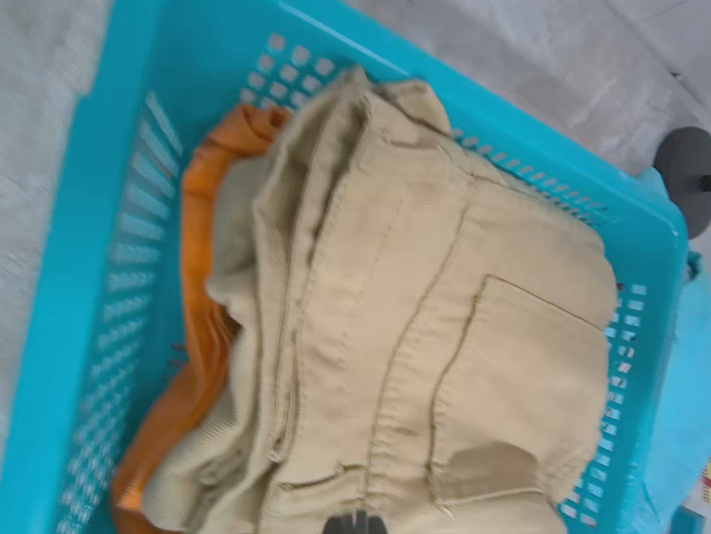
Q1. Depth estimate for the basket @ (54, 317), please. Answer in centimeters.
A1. 13.2

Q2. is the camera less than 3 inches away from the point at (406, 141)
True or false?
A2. false

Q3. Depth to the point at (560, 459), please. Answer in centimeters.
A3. 27.3

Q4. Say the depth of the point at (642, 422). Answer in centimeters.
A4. 28.0

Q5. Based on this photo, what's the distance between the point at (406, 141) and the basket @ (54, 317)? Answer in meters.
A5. 0.135

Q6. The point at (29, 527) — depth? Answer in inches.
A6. 5.2

